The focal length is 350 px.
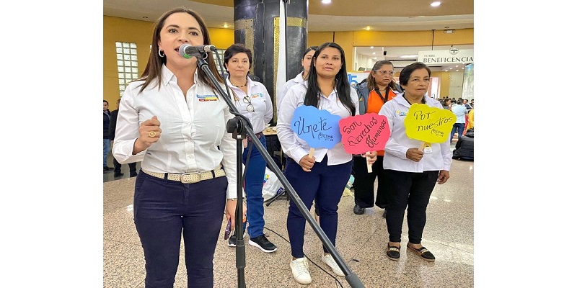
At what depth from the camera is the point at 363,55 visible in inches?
531

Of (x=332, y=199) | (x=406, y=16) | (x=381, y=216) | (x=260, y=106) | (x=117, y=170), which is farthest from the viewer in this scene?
(x=406, y=16)

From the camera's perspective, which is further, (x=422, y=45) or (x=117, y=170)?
(x=422, y=45)

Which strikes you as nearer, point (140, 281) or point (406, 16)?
point (140, 281)

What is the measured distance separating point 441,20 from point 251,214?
27.9ft

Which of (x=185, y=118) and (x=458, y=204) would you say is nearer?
(x=185, y=118)

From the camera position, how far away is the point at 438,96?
21234mm

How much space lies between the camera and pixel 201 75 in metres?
1.21

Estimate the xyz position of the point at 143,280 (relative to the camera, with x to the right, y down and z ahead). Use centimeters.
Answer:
(-83, 78, 197)

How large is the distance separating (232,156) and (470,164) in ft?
19.5

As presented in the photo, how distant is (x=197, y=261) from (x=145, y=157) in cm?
42

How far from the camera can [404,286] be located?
1959 millimetres

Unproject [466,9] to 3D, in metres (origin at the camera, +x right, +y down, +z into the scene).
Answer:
(3.74, -2.83, 7.30)

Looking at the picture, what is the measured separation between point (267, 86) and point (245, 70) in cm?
249

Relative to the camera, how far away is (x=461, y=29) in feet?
32.4

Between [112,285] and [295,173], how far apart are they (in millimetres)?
1182

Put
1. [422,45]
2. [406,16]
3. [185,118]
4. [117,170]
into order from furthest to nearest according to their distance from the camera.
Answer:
1. [422,45]
2. [406,16]
3. [117,170]
4. [185,118]

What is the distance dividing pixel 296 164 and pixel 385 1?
19.2 feet

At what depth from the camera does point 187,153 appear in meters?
1.16

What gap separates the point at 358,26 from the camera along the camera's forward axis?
31.4 ft

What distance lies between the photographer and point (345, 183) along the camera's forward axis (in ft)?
6.37

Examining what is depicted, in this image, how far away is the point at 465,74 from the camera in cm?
1412

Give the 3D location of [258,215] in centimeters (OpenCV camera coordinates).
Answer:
(-21, 51, 246)
